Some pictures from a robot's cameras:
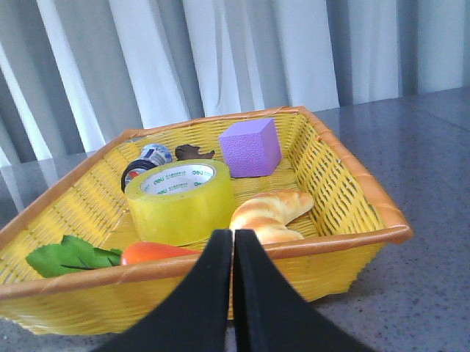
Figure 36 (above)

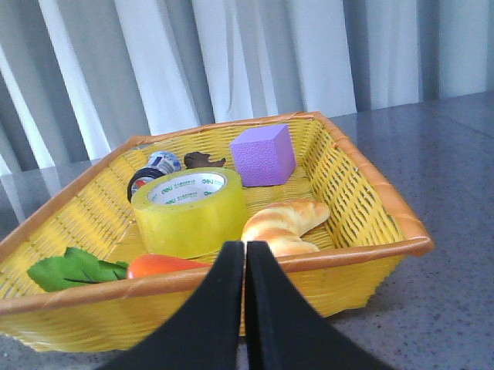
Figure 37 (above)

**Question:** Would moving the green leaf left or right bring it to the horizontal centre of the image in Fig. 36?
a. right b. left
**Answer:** a.

